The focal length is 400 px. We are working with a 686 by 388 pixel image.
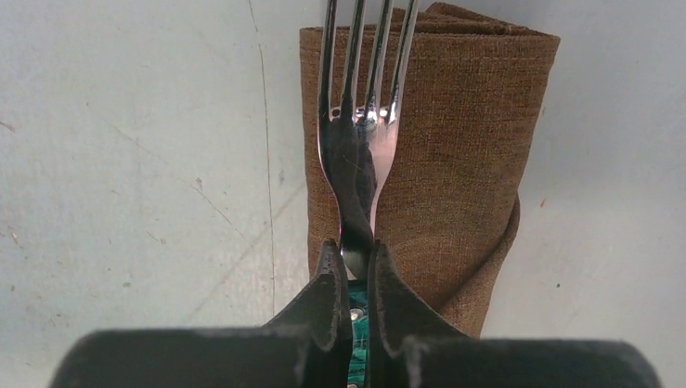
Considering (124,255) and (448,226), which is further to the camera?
(124,255)

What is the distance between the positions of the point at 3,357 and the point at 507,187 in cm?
27.8

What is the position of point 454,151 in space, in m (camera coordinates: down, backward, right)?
(-0.017, -0.160, 0.045)

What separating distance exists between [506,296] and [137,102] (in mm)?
195

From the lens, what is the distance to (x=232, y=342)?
3.3cm

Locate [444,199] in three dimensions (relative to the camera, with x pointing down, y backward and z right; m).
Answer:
(0.002, -0.167, 0.043)

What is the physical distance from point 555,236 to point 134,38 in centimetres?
20.7

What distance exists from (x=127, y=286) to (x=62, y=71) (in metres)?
0.104

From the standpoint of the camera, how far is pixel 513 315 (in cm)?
19.5

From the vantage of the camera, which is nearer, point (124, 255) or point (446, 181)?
point (446, 181)

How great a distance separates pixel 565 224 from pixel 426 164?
77 millimetres

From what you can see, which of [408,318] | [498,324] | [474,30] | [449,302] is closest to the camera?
[408,318]

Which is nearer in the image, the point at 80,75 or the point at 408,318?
the point at 408,318

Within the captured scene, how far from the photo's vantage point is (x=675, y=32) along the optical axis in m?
0.157

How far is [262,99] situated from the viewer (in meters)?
0.178

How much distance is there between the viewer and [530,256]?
0.611ft

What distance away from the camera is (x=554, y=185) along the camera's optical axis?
0.579 feet

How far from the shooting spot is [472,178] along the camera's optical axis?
16.4 centimetres

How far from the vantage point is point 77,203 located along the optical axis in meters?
0.197

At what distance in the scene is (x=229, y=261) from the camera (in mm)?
199

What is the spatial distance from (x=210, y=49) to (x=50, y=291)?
0.151 meters

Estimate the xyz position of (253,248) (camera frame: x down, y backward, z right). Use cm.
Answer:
(2.7, -19.6, -4.3)

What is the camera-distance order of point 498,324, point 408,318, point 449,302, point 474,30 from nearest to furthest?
point 408,318 → point 474,30 → point 449,302 → point 498,324
